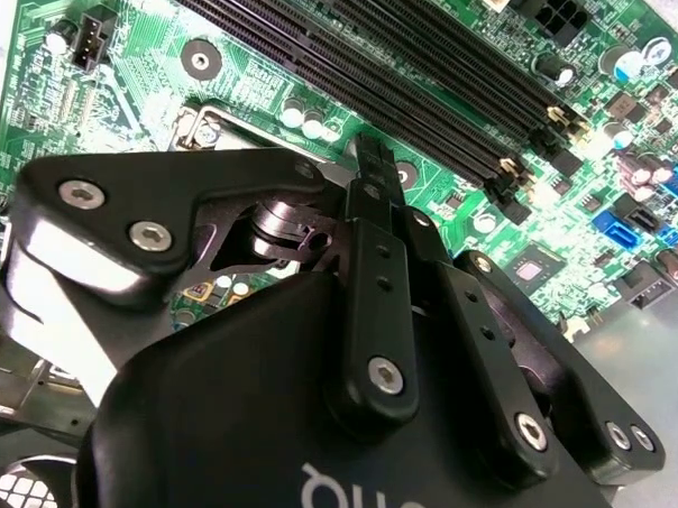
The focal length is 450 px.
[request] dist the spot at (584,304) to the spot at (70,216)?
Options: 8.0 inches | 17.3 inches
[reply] 8.0 inches
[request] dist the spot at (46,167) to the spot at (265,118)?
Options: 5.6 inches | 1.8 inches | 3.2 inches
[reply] 3.2 inches
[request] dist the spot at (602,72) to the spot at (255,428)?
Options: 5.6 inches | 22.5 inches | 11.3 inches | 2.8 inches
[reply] 5.6 inches
